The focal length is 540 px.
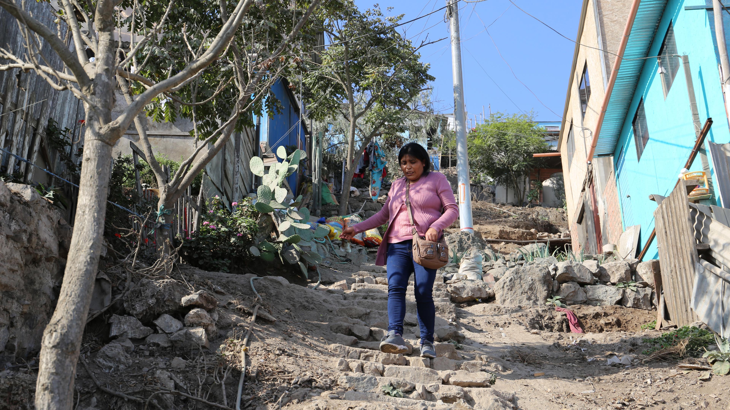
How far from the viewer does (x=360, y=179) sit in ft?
74.6

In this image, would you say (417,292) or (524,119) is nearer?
(417,292)

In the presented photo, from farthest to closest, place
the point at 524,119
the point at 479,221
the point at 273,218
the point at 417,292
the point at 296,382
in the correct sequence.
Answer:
the point at 524,119 > the point at 479,221 > the point at 273,218 > the point at 417,292 > the point at 296,382

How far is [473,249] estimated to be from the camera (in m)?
8.17

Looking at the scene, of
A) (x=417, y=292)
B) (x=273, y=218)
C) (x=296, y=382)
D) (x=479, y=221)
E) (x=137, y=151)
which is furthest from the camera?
(x=479, y=221)

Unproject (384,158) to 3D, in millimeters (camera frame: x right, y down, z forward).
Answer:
(759, -1793, 20781)

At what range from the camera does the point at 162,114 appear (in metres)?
8.09

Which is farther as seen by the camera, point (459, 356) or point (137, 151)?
point (137, 151)

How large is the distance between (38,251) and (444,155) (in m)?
24.8

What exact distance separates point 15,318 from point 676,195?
5.33 metres

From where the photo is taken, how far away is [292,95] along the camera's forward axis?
17422 millimetres

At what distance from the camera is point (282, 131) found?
16328mm

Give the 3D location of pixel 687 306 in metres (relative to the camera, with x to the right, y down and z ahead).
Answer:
(2.90, 0.92, 4.84)

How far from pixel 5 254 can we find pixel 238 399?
153 cm

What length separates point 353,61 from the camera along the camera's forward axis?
1625cm

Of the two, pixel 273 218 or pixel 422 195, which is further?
pixel 273 218

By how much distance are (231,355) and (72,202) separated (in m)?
2.63

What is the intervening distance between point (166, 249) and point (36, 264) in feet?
5.73

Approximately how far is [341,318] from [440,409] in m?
2.15

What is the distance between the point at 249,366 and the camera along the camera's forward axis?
337cm

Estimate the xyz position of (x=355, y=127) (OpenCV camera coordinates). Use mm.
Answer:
(-303, -2461, 17031)

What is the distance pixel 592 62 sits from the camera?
11.3 m

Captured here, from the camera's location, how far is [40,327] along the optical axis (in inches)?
126
